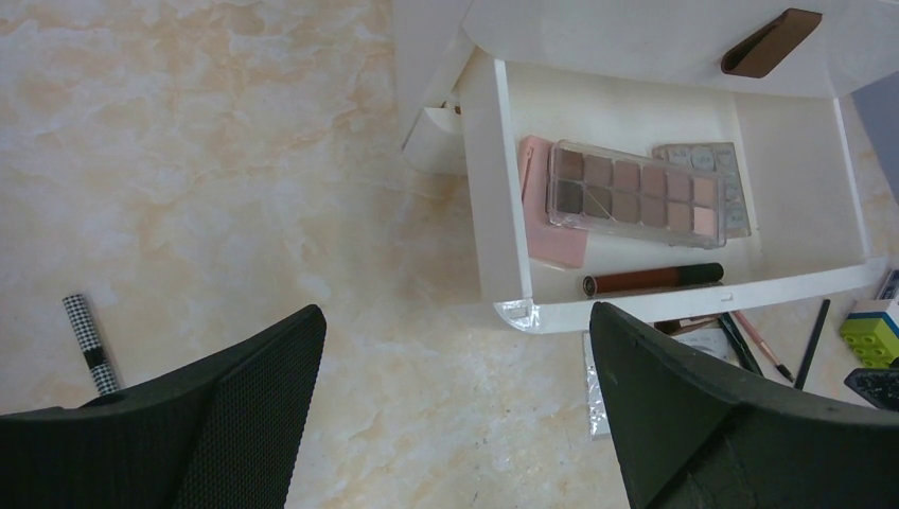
Determine where the brown tube lies with respect to the gripper's fingertips, reporting x, y, z in centimetres with camera axes x right, y forward, z up.

(17.0, 16.1, 0.7)

Could you estimate how far the eyeshadow palette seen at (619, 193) is from the gripper's fingertips in each direction? Please give signed x, y, z in centimetres, where the axes are x right, y forward, z up.

(10.3, 14.1, 5.8)

